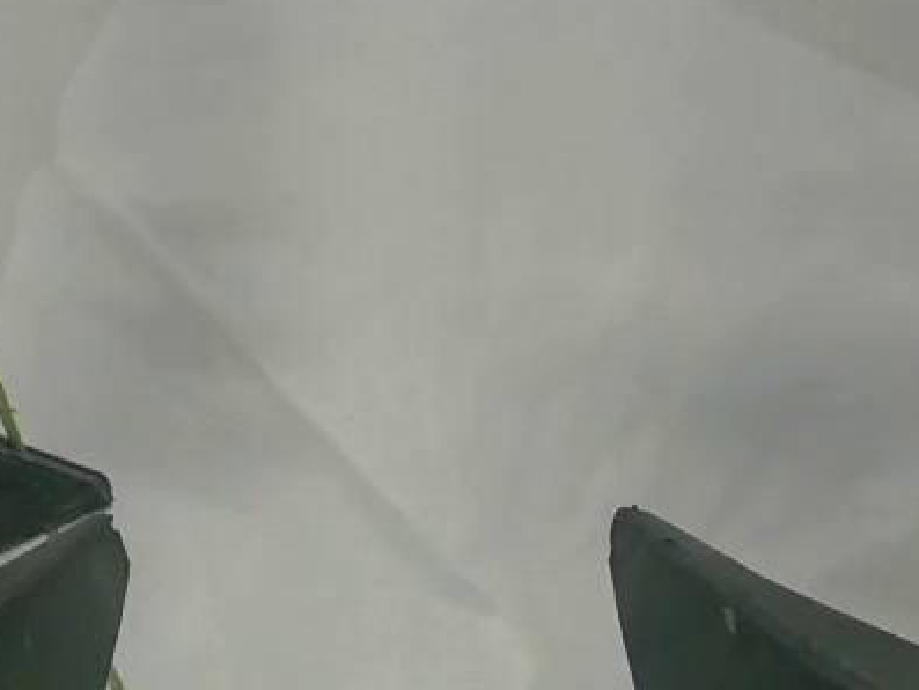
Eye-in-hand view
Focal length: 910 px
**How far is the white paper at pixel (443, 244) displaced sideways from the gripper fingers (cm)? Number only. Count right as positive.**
3.4

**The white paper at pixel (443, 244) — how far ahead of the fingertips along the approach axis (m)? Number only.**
0.267

